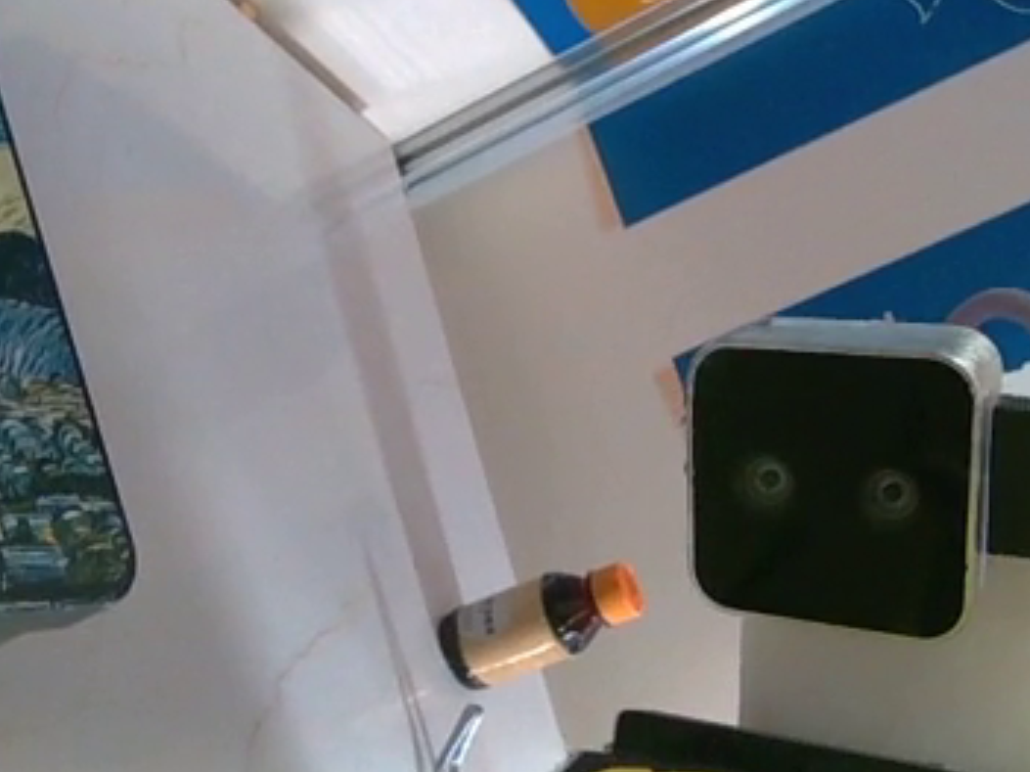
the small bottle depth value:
23 inches
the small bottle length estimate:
4 inches
